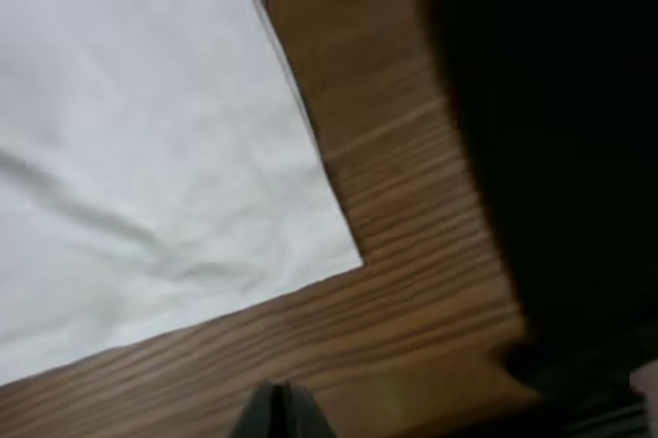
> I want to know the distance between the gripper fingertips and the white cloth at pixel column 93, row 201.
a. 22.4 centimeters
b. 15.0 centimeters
b
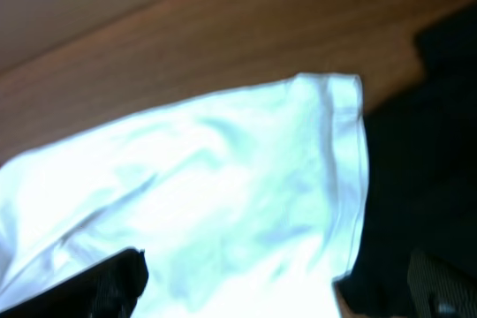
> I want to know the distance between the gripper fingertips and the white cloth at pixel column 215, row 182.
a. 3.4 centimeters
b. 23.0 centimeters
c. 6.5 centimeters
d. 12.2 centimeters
b
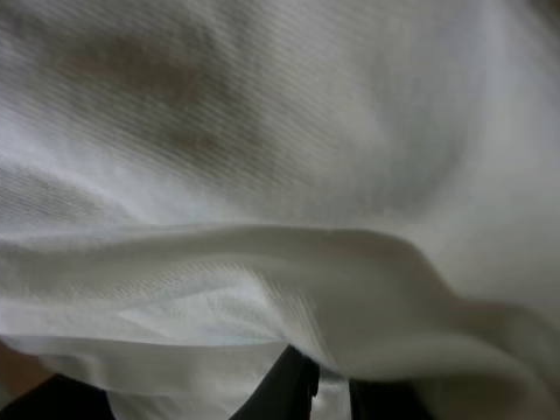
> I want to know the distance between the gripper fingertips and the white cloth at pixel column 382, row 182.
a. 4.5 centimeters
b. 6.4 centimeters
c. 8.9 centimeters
a
